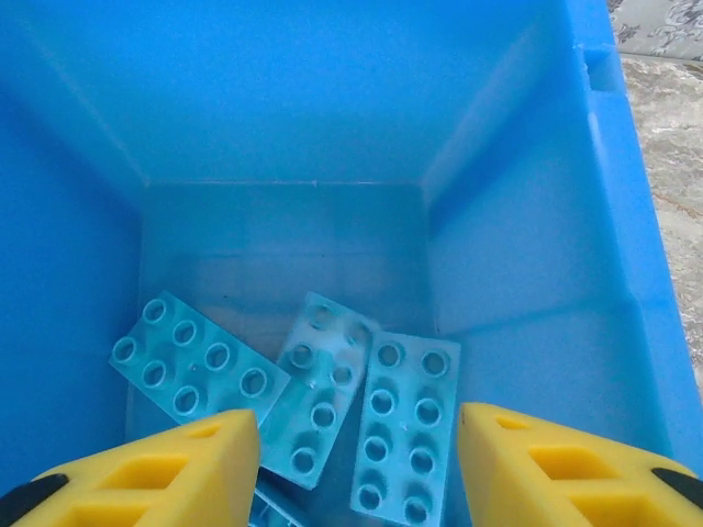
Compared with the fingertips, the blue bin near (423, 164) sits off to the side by 0.029 metres to the right.
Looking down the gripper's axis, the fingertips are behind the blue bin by 0.110 metres.
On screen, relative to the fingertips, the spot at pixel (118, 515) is lower.
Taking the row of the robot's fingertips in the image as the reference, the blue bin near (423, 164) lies above it.
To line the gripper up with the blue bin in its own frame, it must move 0.033 metres up.
